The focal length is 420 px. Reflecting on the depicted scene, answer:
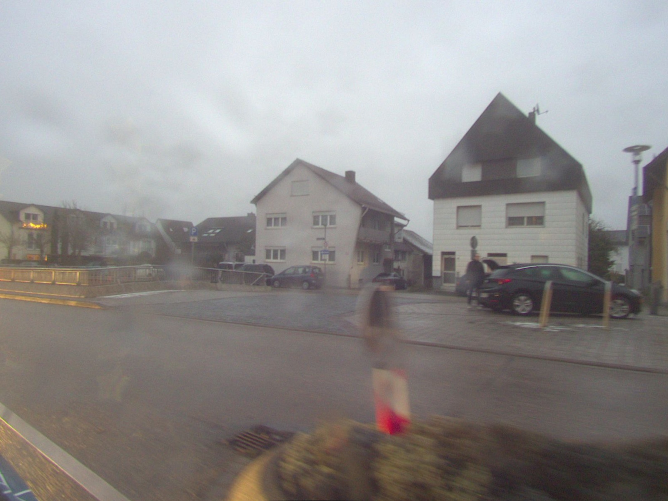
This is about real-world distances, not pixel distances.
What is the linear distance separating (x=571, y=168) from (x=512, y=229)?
15.2ft

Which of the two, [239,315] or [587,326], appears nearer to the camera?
[587,326]

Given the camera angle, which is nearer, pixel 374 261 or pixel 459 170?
pixel 459 170

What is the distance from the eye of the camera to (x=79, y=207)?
5677 cm

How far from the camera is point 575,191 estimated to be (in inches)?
974

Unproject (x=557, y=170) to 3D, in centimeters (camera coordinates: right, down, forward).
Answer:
(1322, -463, 2509)

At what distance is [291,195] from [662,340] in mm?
29418

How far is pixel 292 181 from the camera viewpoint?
3468 cm

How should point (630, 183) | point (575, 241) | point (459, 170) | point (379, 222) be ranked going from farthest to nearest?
point (379, 222)
point (459, 170)
point (575, 241)
point (630, 183)

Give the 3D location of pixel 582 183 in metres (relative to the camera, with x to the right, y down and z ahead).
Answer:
(14.36, -3.79, 24.64)

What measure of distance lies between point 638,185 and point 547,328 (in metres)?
8.09

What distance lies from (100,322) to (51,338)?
1.84 meters

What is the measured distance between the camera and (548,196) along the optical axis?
25513 millimetres

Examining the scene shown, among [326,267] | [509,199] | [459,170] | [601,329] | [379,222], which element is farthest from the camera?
[379,222]

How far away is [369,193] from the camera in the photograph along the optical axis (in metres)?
40.9

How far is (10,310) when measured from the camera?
12130mm

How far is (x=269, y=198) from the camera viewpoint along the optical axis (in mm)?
35833

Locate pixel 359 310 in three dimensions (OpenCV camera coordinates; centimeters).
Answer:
(68, 158, 1134)

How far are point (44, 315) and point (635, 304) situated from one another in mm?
15744

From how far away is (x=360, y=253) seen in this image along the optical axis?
34.3 metres

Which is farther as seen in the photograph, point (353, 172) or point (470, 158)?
point (353, 172)

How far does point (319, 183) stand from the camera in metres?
33.3

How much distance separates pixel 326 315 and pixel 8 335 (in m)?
6.64
